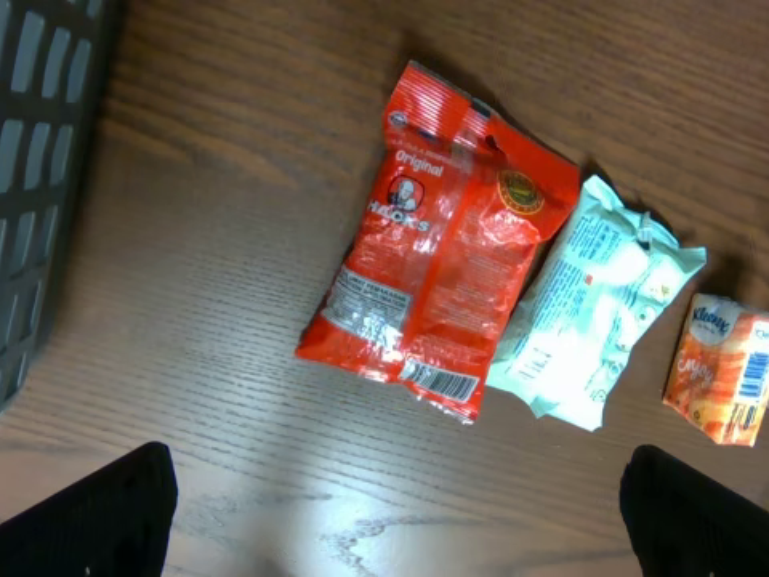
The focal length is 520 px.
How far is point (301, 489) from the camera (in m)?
0.328
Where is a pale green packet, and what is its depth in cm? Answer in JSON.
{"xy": [617, 273], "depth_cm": 28.4}
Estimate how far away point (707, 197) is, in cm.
30.4
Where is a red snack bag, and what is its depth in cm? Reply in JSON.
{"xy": [475, 194], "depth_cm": 26.0}
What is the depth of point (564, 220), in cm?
27.8
